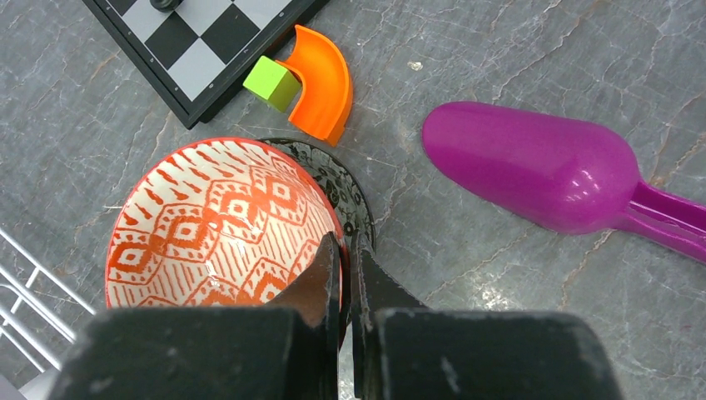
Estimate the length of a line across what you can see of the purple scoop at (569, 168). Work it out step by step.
Physical size ≈ 5.9 cm
Edge pixels: (556, 231), (580, 120)
Size in pixels = √((580 - 556)² + (231 - 120)²) = 114 px
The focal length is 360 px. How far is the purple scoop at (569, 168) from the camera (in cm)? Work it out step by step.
Distance = focal length · physical size / size in pixels = 360 · 5.9 / 114 = 18.6 cm
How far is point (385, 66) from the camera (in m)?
0.249
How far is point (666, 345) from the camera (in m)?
0.187
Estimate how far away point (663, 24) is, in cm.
21.3
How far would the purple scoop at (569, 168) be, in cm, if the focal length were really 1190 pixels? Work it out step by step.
Distance = focal length · physical size / size in pixels = 1190 · 5.9 / 114 = 61.6 cm
